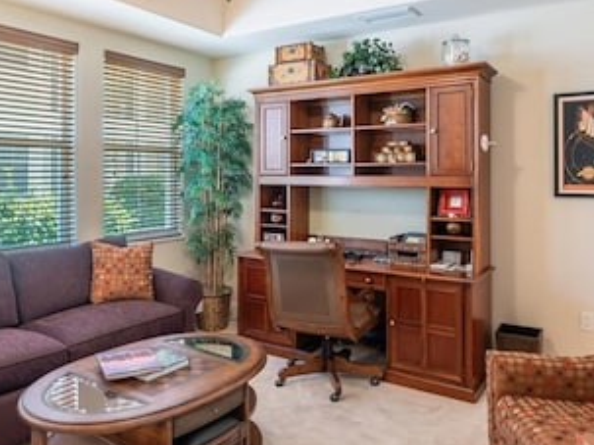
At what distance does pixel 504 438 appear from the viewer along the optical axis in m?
2.25

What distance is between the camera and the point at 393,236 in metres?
4.43

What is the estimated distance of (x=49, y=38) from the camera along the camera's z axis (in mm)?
3842

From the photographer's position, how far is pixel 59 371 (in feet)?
7.73

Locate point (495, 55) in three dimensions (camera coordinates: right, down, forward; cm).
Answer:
(140, -119, 408)

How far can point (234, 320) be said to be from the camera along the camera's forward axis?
5197 millimetres

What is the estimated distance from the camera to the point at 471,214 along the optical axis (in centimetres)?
375

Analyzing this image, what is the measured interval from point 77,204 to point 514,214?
3237 millimetres

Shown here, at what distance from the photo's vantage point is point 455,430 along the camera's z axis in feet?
10.1

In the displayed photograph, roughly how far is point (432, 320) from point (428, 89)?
155 cm

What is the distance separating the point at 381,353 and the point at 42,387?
8.69 ft

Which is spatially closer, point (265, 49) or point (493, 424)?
point (493, 424)

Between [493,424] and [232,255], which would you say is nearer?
[493,424]

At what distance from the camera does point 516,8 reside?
13.1 ft

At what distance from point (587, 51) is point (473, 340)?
6.66ft

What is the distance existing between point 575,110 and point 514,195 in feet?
2.18

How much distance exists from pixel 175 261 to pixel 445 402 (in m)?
2.63

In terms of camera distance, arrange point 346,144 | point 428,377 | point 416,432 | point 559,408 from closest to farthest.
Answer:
point 559,408 < point 416,432 < point 428,377 < point 346,144

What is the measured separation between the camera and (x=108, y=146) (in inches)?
172

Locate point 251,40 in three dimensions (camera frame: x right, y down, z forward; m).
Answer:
(-0.41, -1.57, 4.73)

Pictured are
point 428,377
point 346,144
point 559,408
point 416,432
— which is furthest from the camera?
point 346,144

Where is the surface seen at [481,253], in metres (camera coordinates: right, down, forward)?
(1.20, 0.21, 3.75)

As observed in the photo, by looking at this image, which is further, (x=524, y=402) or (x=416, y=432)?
(x=416, y=432)
